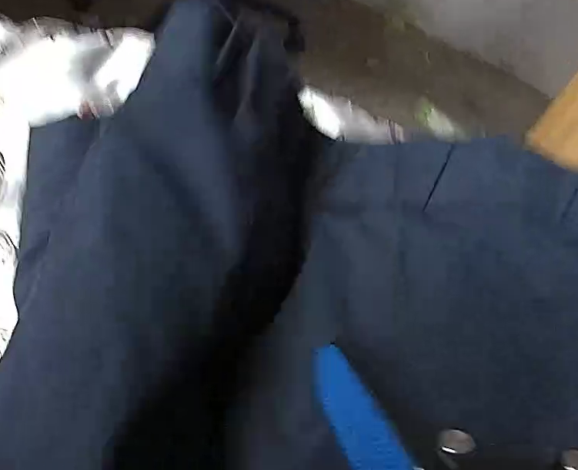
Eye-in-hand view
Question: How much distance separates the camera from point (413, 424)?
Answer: 0.080 metres

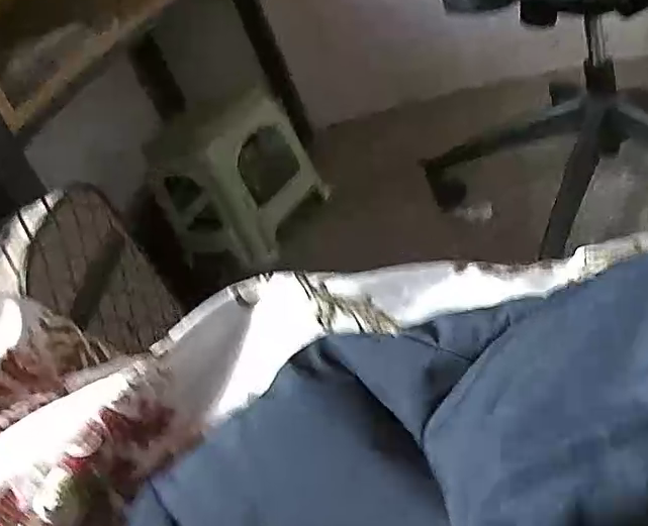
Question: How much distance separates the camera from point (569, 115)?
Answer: 0.934 metres

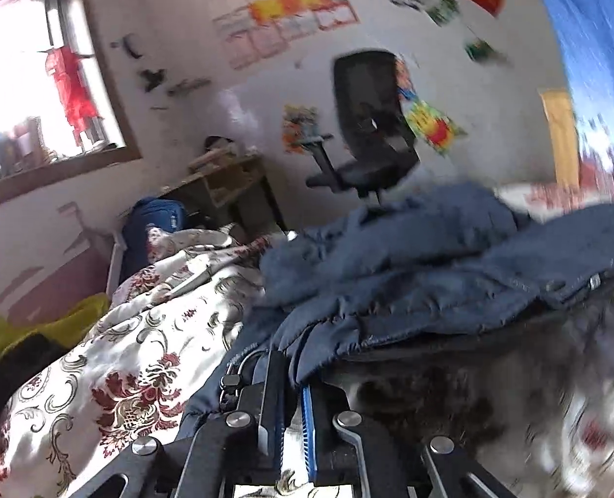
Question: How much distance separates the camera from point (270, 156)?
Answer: 2.011 metres

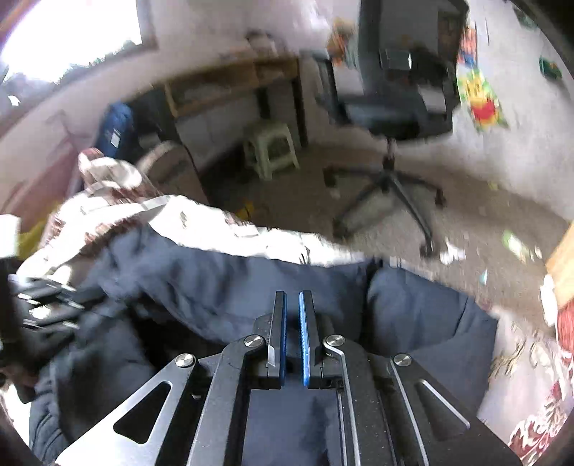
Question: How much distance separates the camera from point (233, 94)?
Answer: 0.724 metres

